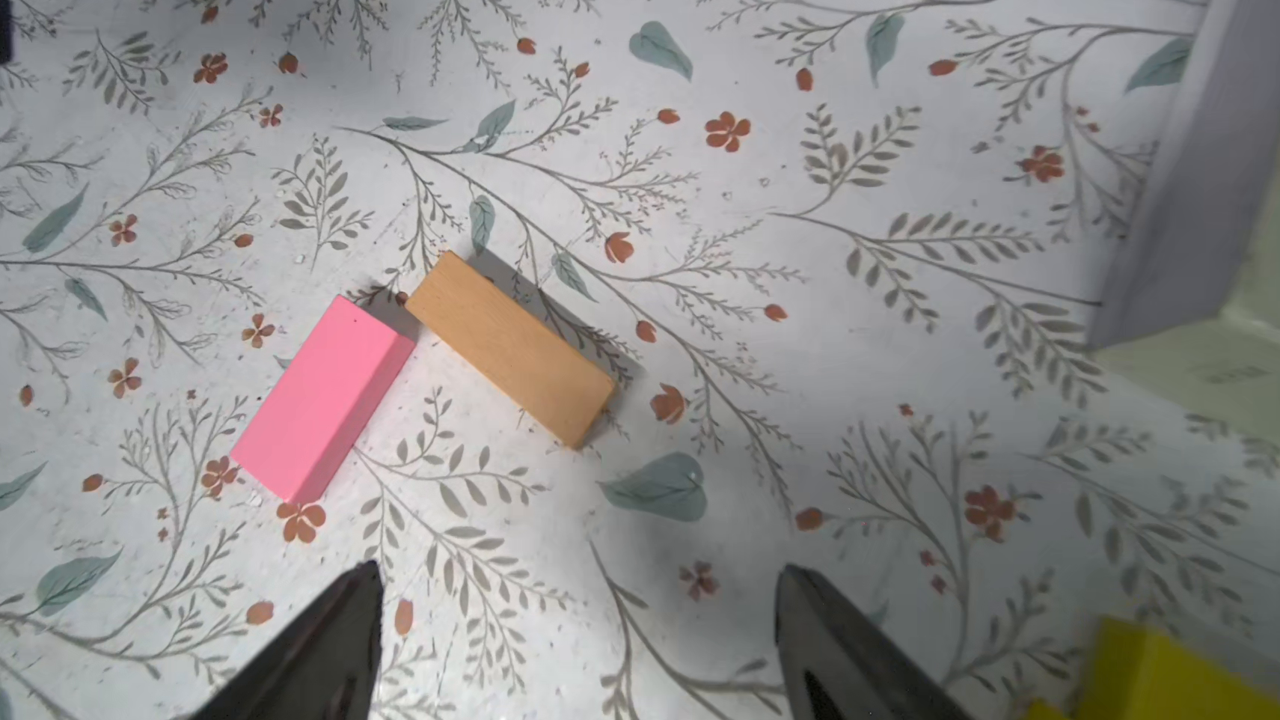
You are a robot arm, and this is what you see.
After a top-bottom mirror of this image, would the pink block @ (300, 435) sit in the right or left half?
A. left
B. right
A
After mirroring the image horizontally, which of the two has the smaller x coordinate, the yellow block @ (1172, 709) or the pink block @ (300, 435)?
A. the pink block
B. the yellow block
B
